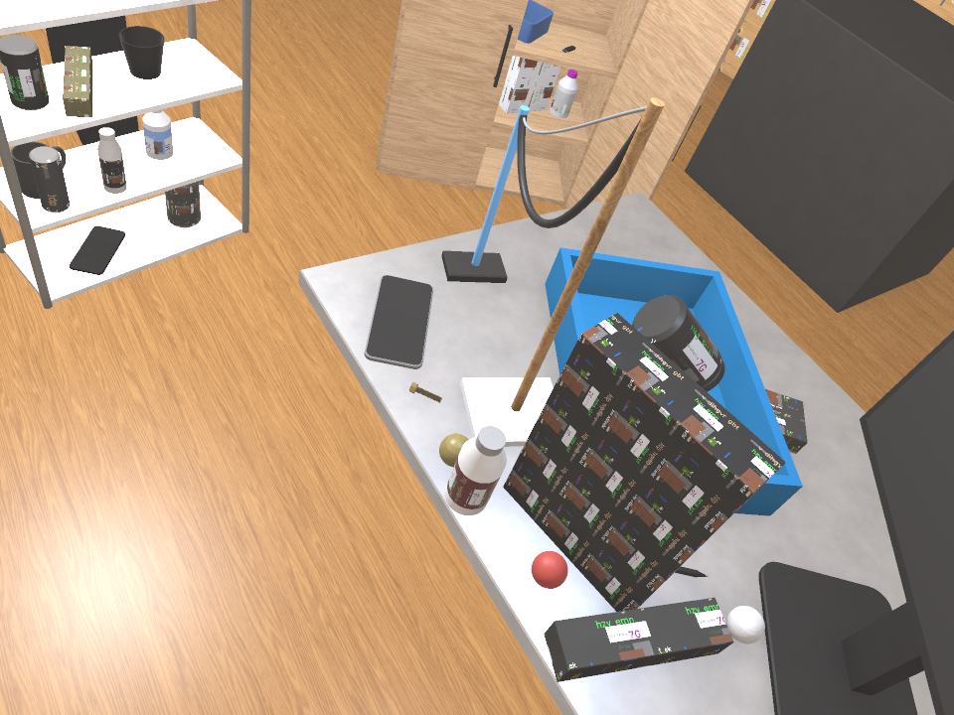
Quick one: depth of the box at <633, 464>? Tell me briefly.
=> Looks like 69.5 cm.
how far away is the ball at <550, 569> from the box at <633, 464>
Answer in a sentence.
=> It comes to 16.8 cm.
Is the surface at <630, 123> nearer to the point the photo was taken from than the ball at <550, 569>? Return a boolean.
=> false
Tell me the distance from the camera to the bottle at <476, 472>. Answer in a sentence.
=> It's roughly 78.1 cm from the lens.
What's the z-distance of the surface at <117, 446> from the camera? Answer in a sentence.
=> The camera is 149.4 cm from the surface at <117, 446>.
Pick the farther one: the surface at <470, 239> or the surface at <562, 468>. Tell me briefly.
=> Farther: the surface at <470, 239>
